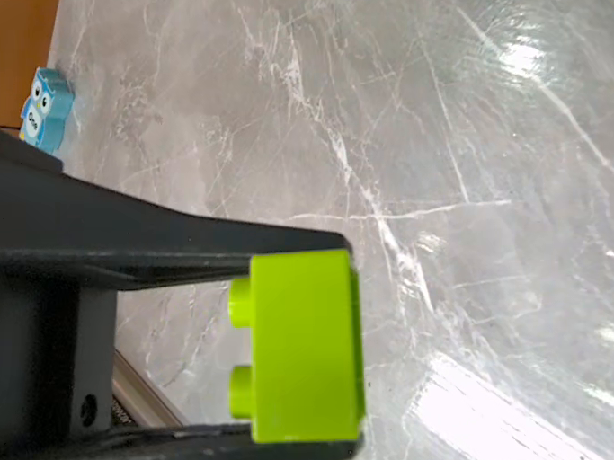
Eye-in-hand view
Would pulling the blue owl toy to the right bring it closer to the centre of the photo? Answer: yes
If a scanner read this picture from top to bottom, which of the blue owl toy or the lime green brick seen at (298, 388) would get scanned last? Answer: the lime green brick
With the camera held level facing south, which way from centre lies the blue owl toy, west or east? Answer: east
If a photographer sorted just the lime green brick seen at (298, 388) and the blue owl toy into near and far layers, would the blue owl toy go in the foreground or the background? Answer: the background
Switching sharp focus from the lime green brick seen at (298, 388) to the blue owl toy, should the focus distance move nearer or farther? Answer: farther
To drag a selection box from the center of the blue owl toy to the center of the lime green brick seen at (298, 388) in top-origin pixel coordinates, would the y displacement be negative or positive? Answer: positive
